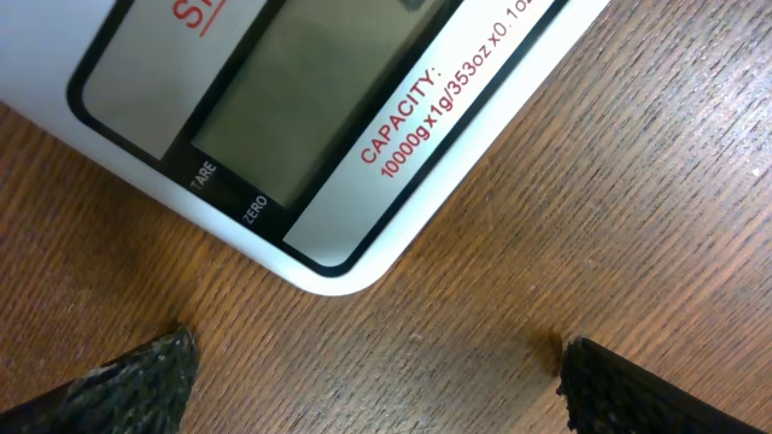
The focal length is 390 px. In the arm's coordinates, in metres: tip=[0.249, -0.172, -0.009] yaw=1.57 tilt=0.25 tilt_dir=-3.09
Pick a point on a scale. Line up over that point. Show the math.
Scale: pixel (302, 116)
Going straight down, the gripper lands at: (383, 347)
Offset right in the picture ≈ -0.014 m
Offset up in the picture ≈ 0.055 m
Picture right, in the arm's axes = (cos(yaw), sin(yaw)) = (cos(1.57), sin(1.57)) = (0.001, 1.000)
Picture up, in the arm's axes = (-sin(yaw), cos(yaw)) = (-1.000, 0.001)
Move = offset right · picture right + offset up · picture up = -0.014 · (0.001, 1.000) + 0.055 · (-1.000, 0.001) = (-0.055, -0.014) m
Target = tip + move = (0.249, -0.172) + (-0.055, -0.014) = (0.194, -0.186) m
Distance to move = √((-0.055)² + (-0.014)²) = 0.057 m
Lined up before the move (within 0.02 m)? 0.057 ≥ 0.02, so no
